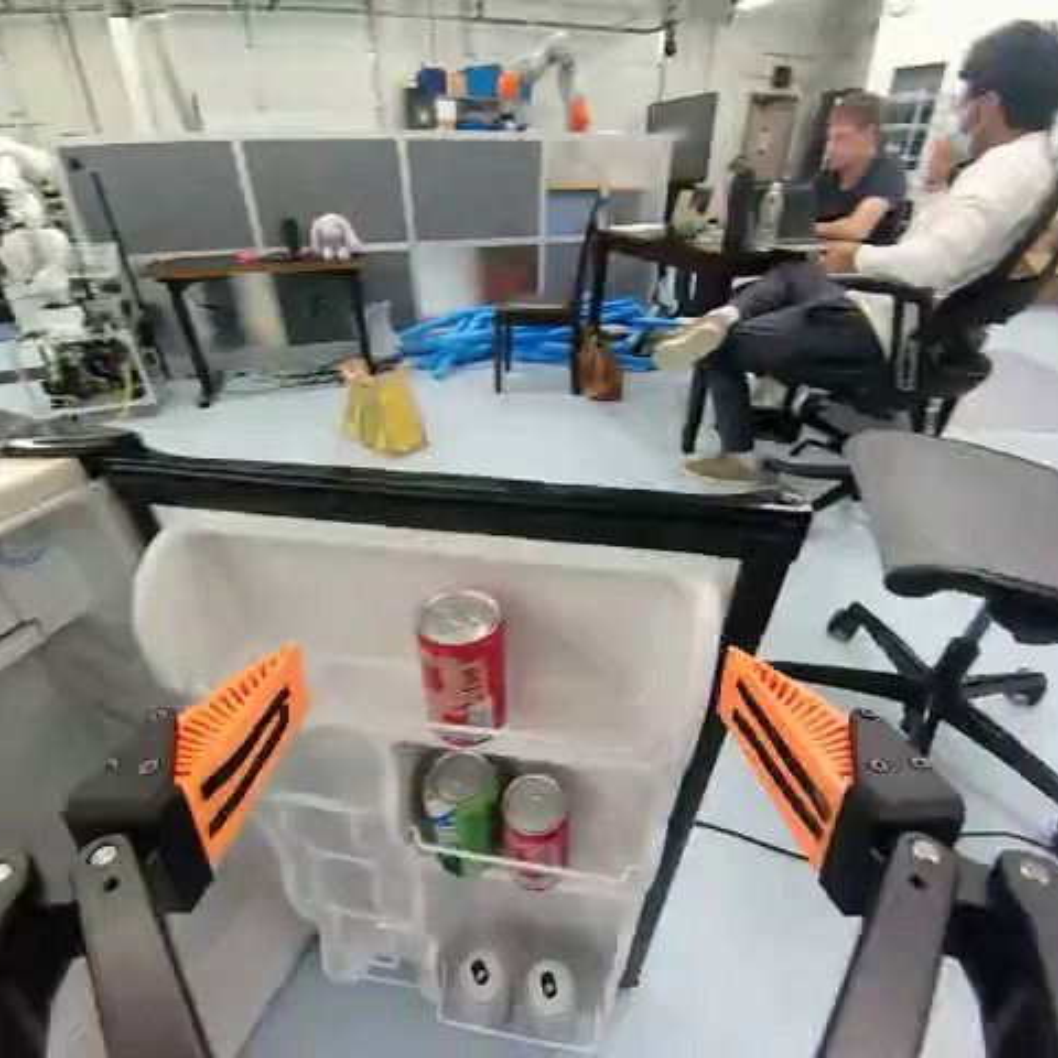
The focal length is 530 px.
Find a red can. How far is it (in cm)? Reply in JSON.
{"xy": [459, 660], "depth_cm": 33.0}
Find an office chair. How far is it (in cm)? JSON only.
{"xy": [1021, 552], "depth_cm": 70.7}
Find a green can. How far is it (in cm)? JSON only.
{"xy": [459, 812], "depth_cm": 43.3}
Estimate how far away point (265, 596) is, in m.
0.404
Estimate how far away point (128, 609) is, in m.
0.460
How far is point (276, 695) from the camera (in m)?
0.159
